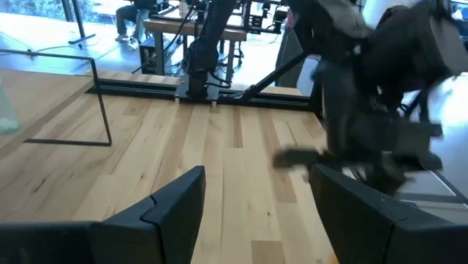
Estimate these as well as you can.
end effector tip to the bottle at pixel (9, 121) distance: 0.304 metres
